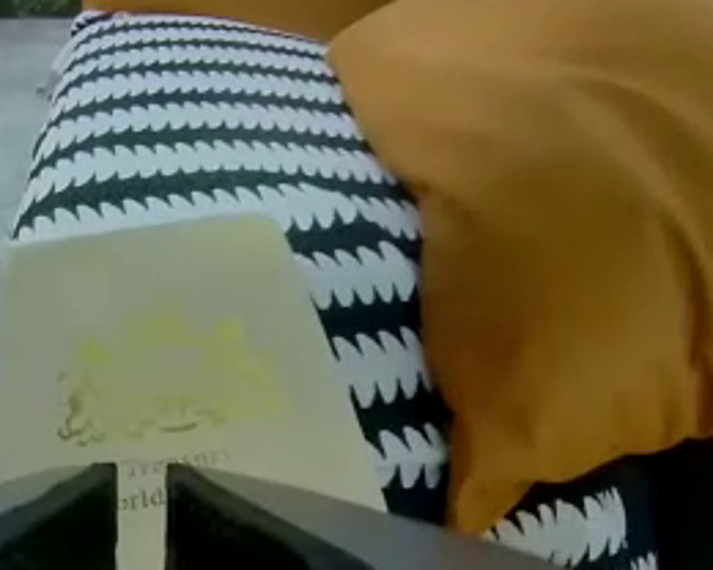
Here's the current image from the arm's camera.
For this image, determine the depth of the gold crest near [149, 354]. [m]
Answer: around 0.156 m
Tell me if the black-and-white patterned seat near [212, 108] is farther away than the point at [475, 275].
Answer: yes
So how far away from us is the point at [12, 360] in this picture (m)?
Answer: around 0.128 m
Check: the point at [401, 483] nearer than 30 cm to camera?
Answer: yes
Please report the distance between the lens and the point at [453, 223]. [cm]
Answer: around 26.8 cm
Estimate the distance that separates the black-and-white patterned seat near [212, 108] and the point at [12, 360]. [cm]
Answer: around 30.0 cm
